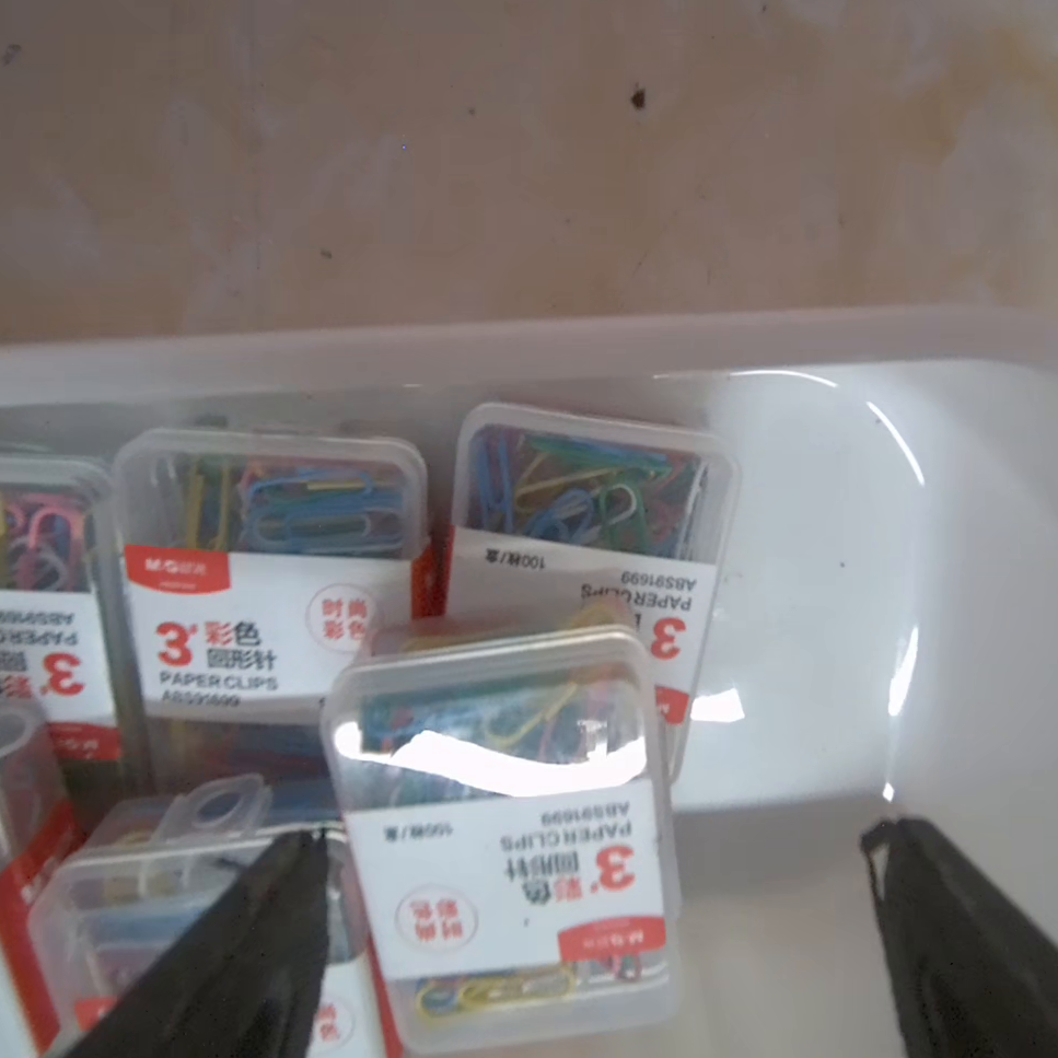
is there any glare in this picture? yes, there are bright reflections on the front clear box and on the shiny white plastic.
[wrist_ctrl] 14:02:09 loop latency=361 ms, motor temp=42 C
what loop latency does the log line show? the loop latency is 361 ms.
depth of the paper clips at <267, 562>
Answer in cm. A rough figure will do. ~13 centimetres.
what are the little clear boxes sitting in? a white plastic bin
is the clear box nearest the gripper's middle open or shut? it's shut.
